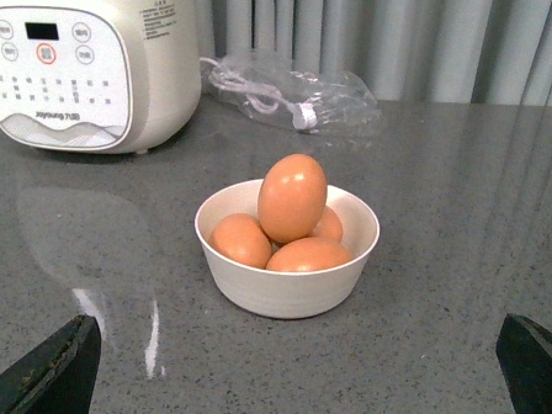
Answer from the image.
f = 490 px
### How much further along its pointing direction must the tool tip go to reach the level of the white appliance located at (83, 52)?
About 14.7 inches along the axis.

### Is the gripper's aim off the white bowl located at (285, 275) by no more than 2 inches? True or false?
False

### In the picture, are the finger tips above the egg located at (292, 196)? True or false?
False.

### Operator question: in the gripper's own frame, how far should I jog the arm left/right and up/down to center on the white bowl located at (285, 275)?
To line the gripper up with the white bowl located at (285, 275) in its own frame, it should move 0.4 inches to the right and 3.7 inches down.

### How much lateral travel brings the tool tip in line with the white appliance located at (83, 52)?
6.2 inches to the left to line up with the white appliance located at (83, 52).

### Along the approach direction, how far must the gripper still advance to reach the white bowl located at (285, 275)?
The white bowl located at (285, 275) is 5.7 inches ahead.

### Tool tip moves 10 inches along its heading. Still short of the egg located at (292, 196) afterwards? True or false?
False

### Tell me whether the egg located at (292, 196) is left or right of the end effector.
I'd say right.

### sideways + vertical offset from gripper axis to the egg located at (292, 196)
The sideways and vertical offset from the gripper's axis to the egg located at (292, 196) is 0.7 inches to the right and 2.7 inches down.

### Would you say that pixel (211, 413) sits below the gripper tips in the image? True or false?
True.

